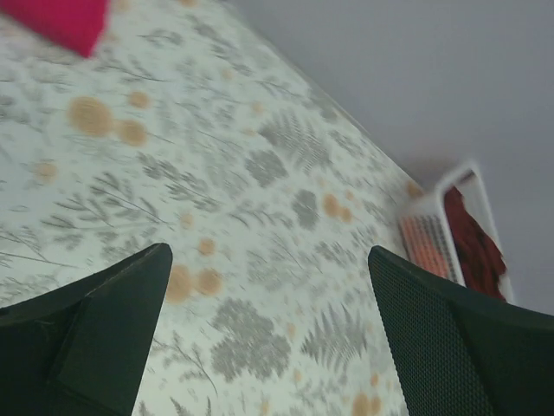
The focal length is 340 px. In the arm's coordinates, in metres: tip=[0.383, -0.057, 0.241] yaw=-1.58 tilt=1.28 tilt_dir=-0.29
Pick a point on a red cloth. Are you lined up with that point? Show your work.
Red cloth: pixel (72, 23)
Going straight down, the gripper lands at: (104, 281)
Offset right in the picture ≈ -0.068 m
Offset up in the picture ≈ 0.217 m
Picture right, in the arm's axes = (cos(yaw), sin(yaw)) = (cos(-1.58), sin(-1.58)) = (-0.009, -1.000)
Picture up, in the arm's axes = (-sin(yaw), cos(yaw)) = (1.000, -0.009)
Move = offset right × picture right + offset up × picture up = -0.068 × (-0.009, -1.000) + 0.217 × (1.000, -0.009) = (0.218, 0.066) m
Target = tip + move = (0.383, -0.057) + (0.218, 0.066) = (0.601, 0.009) m
Length of the move = √(0.218² + 0.066²) = 0.228 m
Lined up (within 0.02 m)? 0.228 ≥ 0.02, so no
